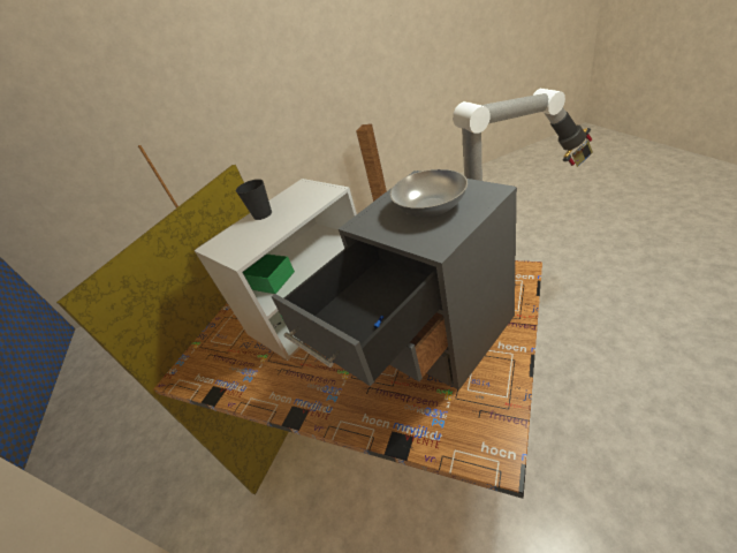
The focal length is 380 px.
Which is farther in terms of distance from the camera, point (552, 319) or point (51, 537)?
point (552, 319)

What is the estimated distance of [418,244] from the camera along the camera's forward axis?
830 millimetres

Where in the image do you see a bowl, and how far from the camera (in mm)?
(428,191), 972 mm

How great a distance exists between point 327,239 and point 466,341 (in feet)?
2.153

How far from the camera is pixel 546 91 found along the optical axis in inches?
47.83

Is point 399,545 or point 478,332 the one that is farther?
point 399,545

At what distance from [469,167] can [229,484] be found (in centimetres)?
184.0

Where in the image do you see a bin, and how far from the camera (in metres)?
[265, 270], 1.333 metres

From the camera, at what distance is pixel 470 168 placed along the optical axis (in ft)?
3.706

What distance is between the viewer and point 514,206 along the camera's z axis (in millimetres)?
939

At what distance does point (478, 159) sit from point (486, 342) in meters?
0.526

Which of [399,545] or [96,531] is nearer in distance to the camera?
[96,531]

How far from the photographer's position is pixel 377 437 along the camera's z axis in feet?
3.255

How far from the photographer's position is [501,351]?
110.3 cm

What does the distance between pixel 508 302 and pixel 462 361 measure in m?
0.248

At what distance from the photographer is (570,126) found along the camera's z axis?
125.6 cm

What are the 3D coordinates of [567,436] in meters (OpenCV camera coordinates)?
(0.888, 0.713, 1.719)

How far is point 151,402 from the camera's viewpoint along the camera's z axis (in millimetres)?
2431

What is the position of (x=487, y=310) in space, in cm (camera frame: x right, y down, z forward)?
(31.5, 9.0, 101.7)

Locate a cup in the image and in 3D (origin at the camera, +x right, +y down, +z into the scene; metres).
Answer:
(255,198), at (-0.344, -0.236, 1.167)
